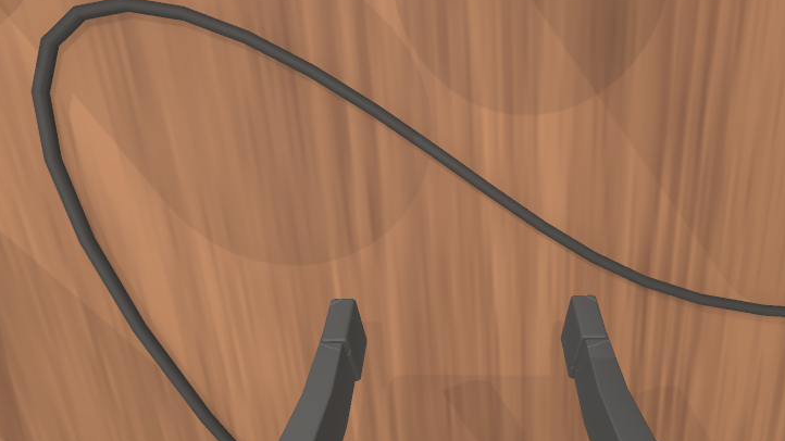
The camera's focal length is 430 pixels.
**Question:** Approach-axis distance from fingertips to the surface at <240, 320>, please. A rough figure will do.
**Answer:** The axial distance from the jaws to the surface at <240, 320> is 17 mm.

**Question:** Approach-axis distance from fingertips to the surface at <353, 209>, please. A rough figure will do.
**Answer:** The axial distance from the jaws to the surface at <353, 209> is 39 mm.

**Question:** Approach-axis distance from fingertips to the surface at <486, 139>, please. A rough figure will do.
**Answer:** The axial distance from the jaws to the surface at <486, 139> is 53 mm.

**Question:** How far do I need to slide sideways to line up with the surface at <353, 209>? A rough figure will do.
**Answer:** Lining my fingers up with the surface at <353, 209> takes a sideways move of 40 mm left.

**Question:** Compute the lateral displacement of the surface at <486, 139> from the center of the fingertips. A rough figure will do.
**Answer:** The side-to-side move that centers the gripper on the surface at <486, 139> is 9 mm right.

**Question:** Should the hand be moved left or right to match up with the surface at <240, 320>?
**Answer:** Measured against the claw, the surface at <240, 320> lies left.

